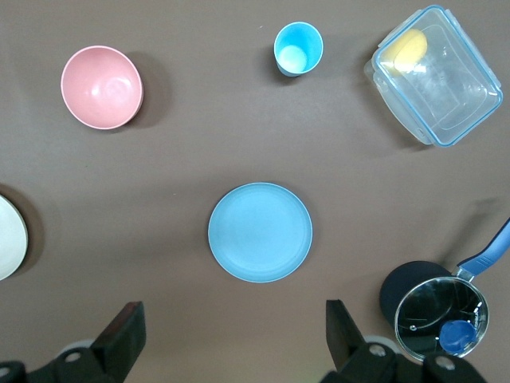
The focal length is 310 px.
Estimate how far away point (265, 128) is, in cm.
58.2
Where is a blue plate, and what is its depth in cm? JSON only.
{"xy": [259, 223], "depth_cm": 61.4}
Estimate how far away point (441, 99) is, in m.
0.538
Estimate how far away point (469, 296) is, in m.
0.538
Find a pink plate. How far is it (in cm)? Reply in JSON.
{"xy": [101, 88], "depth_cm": 56.1}
